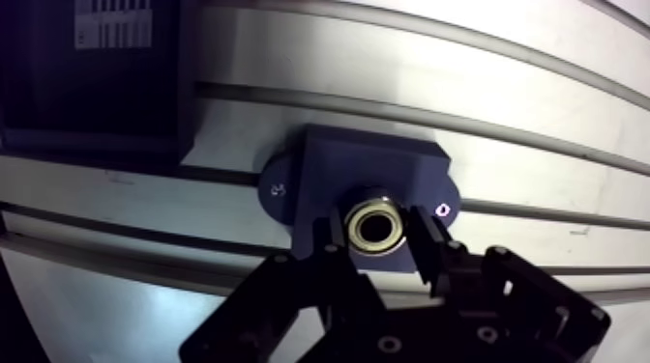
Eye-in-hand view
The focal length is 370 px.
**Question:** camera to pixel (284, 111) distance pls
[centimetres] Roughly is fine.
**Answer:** Roughly 19 cm.

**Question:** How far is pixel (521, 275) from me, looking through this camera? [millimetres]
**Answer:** Roughly 113 mm.

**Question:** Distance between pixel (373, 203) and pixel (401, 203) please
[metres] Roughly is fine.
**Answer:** Roughly 0.02 m.

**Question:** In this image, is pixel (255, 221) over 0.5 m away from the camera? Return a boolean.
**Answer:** False

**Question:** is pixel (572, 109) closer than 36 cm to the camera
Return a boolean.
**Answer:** True

